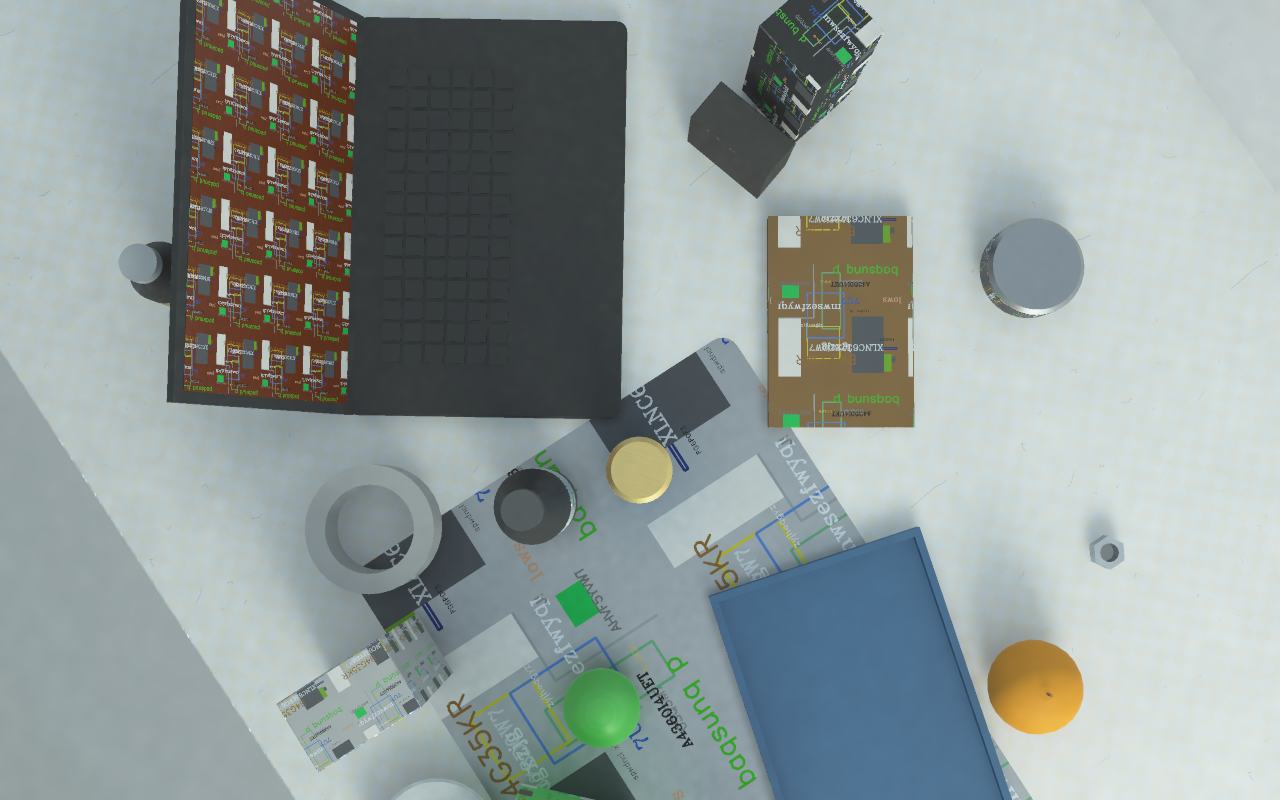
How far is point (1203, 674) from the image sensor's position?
47.55 inches

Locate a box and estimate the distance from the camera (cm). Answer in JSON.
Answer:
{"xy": [808, 61], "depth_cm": 105.1}

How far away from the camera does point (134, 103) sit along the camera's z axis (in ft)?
4.047

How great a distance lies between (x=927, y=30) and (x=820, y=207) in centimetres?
18.9

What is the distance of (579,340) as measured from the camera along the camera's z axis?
121.0cm

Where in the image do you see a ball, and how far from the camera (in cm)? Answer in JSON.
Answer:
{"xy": [601, 707], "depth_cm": 114.1}

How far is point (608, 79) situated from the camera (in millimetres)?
1222

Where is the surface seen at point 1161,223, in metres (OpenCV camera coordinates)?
(0.468, -0.158, 1.228)

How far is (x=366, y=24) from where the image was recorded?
1.224 metres

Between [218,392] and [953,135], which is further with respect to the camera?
[953,135]

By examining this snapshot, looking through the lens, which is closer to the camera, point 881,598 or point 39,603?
point 881,598

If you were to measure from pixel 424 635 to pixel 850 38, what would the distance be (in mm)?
611

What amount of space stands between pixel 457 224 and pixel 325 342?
0.516 ft

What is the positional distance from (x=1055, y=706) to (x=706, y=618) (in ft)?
0.991

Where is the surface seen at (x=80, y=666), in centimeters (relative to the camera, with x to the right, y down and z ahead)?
(-55.4, 26.4, 135.4)

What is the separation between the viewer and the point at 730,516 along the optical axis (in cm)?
121.4

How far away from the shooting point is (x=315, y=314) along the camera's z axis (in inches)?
45.65

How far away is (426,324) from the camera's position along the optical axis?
3.970 ft
